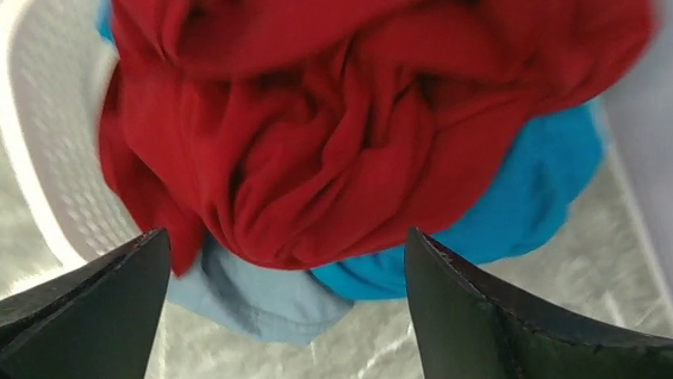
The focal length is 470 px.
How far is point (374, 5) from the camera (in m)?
0.212
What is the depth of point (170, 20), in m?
0.219
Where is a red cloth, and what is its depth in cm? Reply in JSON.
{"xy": [324, 87], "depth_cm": 23.3}
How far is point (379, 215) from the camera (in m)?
0.229
